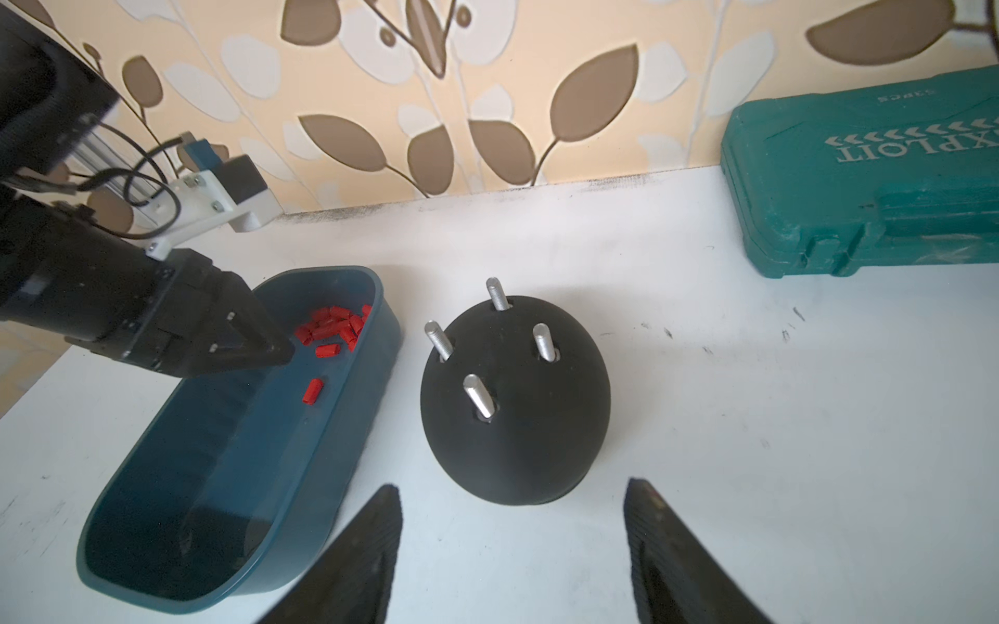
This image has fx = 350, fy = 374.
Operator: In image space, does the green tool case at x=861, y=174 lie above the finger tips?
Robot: Yes.
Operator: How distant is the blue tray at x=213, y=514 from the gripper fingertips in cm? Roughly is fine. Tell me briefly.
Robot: approx 34 cm
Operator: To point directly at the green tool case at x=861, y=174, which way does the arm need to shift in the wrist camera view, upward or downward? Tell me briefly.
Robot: Looks like up.
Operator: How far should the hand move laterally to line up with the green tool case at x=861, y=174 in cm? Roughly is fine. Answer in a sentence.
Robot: It comes to 28 cm right.
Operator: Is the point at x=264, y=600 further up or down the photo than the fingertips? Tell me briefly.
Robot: In the photo, the point at x=264, y=600 appears further down.
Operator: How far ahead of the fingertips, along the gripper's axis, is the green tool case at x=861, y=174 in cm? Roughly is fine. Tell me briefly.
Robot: Looks like 23 cm.
